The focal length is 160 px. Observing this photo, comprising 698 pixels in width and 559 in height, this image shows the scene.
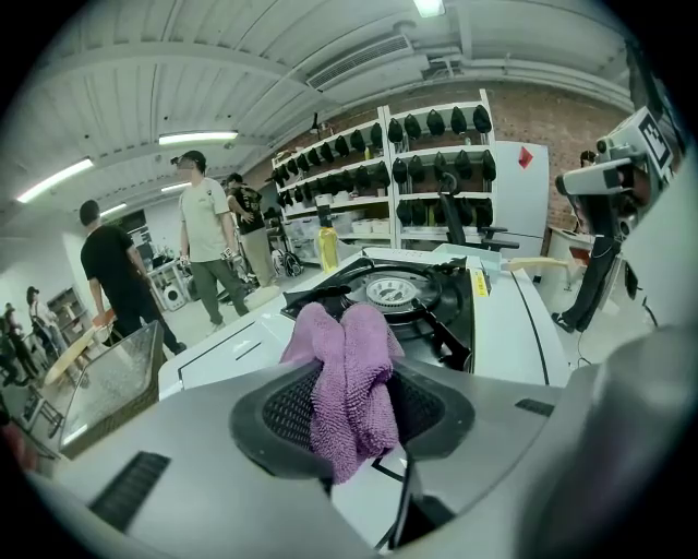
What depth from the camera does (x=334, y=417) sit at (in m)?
0.064

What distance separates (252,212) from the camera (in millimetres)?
1973

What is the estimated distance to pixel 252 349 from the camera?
0.259m

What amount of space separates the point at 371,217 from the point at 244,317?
2449 mm

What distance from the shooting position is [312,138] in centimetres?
253.8

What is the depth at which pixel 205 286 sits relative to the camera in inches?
50.75

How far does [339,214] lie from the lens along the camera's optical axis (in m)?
2.135

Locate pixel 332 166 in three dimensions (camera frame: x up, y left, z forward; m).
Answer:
(1.529, 0.226, 2.046)

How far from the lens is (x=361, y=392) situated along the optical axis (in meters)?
0.068

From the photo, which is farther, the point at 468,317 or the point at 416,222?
the point at 416,222

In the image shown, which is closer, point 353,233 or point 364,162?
point 364,162

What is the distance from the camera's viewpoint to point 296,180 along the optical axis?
2.445m

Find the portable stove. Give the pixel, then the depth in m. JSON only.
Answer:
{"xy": [456, 297], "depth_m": 0.184}

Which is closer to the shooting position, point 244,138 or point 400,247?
point 400,247

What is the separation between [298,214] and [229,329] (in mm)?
2809

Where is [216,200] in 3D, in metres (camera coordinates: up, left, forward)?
(0.626, 1.090, 1.077)

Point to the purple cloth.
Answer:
(347, 371)

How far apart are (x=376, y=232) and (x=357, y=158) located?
40.58 inches

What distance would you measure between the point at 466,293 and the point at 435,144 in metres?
2.459
